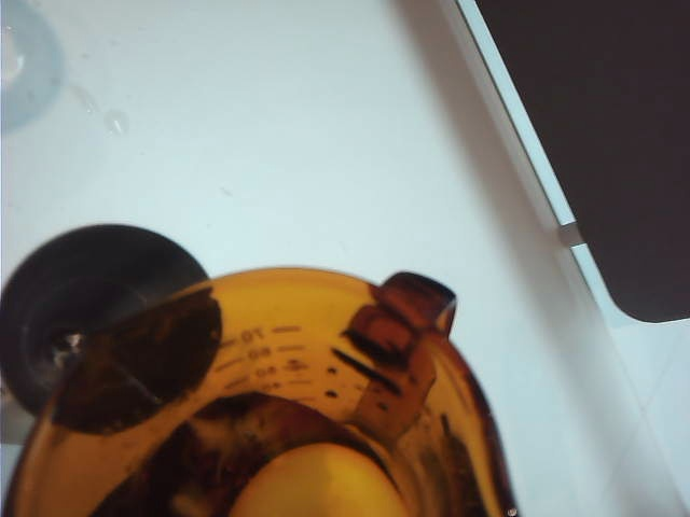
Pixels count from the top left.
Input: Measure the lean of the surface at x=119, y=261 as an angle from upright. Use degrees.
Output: 72°.
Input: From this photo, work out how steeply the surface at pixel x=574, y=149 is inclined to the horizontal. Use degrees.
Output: 84°.
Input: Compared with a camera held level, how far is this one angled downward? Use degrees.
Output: 49°.
